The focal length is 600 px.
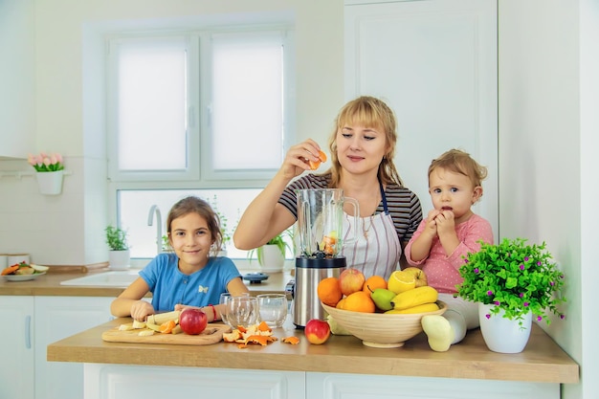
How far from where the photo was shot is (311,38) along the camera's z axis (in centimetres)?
309

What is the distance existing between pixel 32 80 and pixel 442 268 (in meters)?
2.71

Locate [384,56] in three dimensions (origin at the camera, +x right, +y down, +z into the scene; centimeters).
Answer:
(35, -59, 247)

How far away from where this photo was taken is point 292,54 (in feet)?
11.2

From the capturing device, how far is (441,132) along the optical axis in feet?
7.96

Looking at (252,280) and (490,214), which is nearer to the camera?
(490,214)

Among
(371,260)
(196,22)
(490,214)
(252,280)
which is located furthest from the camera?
(196,22)

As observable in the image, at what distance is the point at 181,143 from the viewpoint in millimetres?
3518

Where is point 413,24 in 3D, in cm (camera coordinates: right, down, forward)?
(47, -72, 245)

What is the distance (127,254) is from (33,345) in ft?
2.52

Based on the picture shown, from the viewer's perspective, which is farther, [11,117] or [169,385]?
[11,117]

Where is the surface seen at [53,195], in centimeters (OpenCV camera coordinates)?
(-139, -2, 336)

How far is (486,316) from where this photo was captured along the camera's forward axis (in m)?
1.27

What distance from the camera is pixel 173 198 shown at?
11.8 ft

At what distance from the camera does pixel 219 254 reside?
320 centimetres

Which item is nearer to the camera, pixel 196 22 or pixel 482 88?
pixel 482 88

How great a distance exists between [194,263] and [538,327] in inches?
42.0

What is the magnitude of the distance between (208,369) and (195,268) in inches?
27.0

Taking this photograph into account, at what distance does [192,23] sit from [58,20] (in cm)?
75

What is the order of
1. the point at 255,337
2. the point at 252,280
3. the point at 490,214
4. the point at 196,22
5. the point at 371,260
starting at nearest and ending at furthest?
1. the point at 255,337
2. the point at 371,260
3. the point at 490,214
4. the point at 252,280
5. the point at 196,22

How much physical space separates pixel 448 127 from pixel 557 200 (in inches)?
44.6

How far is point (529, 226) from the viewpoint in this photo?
163cm

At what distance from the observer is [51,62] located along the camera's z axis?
3.38 meters
